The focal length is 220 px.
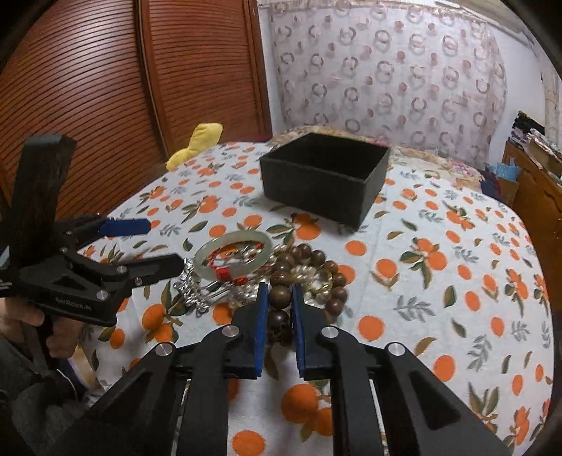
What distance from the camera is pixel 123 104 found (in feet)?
1.801

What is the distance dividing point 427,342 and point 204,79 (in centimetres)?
117.8

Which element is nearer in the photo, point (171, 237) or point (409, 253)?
point (409, 253)

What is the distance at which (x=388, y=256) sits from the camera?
187mm

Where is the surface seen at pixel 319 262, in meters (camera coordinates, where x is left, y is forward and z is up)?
(-0.031, 0.165, -0.020)

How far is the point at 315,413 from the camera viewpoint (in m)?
0.100

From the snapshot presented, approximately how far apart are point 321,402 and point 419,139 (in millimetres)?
2189

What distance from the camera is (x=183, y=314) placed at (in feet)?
0.535

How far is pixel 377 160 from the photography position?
0.267 meters

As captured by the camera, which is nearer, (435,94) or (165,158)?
(165,158)

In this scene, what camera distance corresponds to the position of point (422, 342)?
4.79 inches

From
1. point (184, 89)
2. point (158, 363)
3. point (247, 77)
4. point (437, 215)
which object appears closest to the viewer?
point (158, 363)

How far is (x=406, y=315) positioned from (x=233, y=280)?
0.456 ft

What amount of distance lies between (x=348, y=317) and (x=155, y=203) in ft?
1.066

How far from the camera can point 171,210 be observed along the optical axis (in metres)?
0.286

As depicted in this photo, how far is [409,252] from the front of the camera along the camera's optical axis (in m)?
0.189

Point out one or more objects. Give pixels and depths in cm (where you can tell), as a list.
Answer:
- brown wooden bead bracelet (309, 277)
- open black box (323, 177): 20.4 cm
- pale jade bangle (234, 254)

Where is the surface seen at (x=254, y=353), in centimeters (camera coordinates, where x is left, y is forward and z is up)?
(0.9, 6.6, -4.0)
